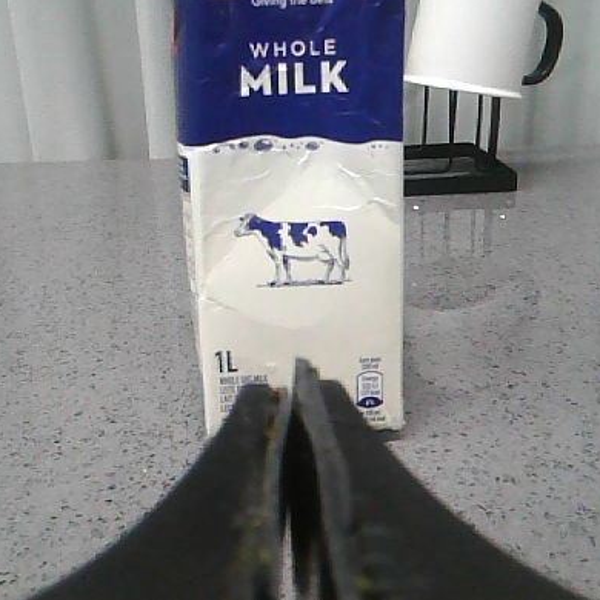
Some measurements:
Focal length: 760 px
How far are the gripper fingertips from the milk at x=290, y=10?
17 centimetres
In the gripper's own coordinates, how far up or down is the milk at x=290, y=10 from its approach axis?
6 centimetres up
